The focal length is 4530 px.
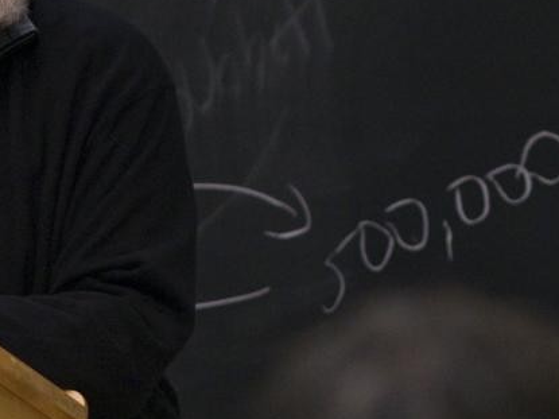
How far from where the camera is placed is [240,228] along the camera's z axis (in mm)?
8736

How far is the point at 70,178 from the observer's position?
5840mm

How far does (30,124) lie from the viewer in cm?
591

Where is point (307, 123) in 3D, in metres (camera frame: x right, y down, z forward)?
(0.05, -0.17, 8.72)

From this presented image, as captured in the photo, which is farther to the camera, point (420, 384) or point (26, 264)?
point (26, 264)

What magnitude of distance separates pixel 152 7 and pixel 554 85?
0.80 metres

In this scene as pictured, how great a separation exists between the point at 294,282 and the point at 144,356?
3.16 m

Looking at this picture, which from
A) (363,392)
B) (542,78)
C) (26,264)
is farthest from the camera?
(542,78)

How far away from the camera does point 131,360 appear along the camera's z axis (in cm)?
549

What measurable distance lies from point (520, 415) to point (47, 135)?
4097mm

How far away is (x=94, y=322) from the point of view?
5.41 metres

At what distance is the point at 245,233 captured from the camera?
344 inches

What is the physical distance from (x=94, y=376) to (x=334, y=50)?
3387 millimetres

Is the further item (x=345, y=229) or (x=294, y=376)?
(x=345, y=229)

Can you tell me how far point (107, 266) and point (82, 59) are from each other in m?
0.48

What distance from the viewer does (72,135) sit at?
589cm

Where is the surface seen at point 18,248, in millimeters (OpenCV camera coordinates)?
(-334, 50, 5782)

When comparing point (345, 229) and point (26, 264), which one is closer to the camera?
point (26, 264)

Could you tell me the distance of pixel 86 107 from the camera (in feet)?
19.4

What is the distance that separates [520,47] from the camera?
28.4 feet

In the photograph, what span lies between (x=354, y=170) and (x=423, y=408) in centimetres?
683

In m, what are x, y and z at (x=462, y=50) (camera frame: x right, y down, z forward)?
(0.35, -0.30, 8.66)

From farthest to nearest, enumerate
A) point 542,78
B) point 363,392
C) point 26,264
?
point 542,78 → point 26,264 → point 363,392
